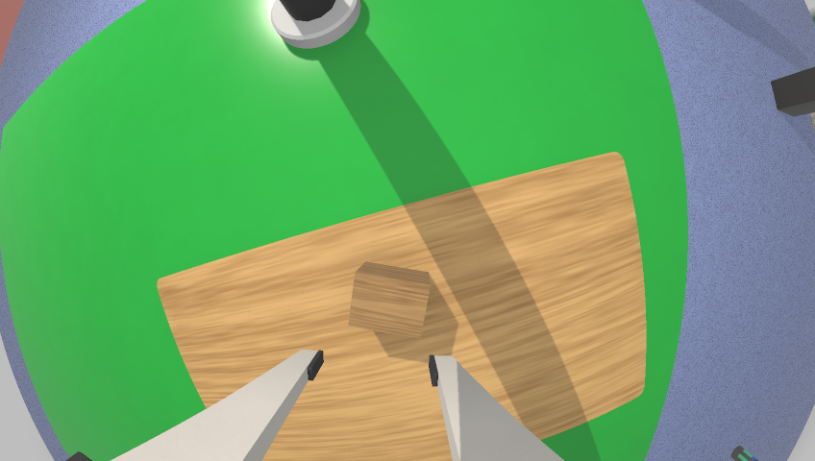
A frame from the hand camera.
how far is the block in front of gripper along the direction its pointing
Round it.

approx. 11 cm

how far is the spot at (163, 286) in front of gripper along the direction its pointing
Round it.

approx. 17 cm

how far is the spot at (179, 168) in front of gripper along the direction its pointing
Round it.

approx. 16 cm

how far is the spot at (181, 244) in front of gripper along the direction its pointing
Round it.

approx. 16 cm

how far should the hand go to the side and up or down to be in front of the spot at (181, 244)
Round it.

left 23 cm, up 3 cm

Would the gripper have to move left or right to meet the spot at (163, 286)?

left

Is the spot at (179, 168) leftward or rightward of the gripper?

left

